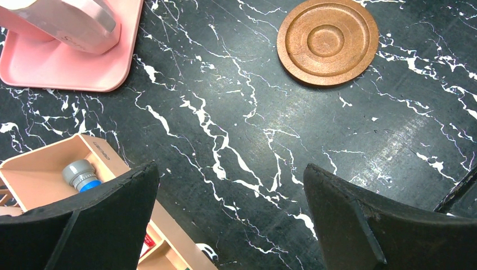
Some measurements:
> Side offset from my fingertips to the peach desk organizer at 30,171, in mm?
Estimate: 221 mm left.
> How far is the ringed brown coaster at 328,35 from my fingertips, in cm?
21.6 cm away.
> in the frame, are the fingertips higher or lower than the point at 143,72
The fingertips are lower in the frame.
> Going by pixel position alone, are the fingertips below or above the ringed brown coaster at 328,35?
The fingertips appear below the ringed brown coaster at 328,35 in the camera image.
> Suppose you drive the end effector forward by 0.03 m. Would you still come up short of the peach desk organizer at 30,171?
Yes
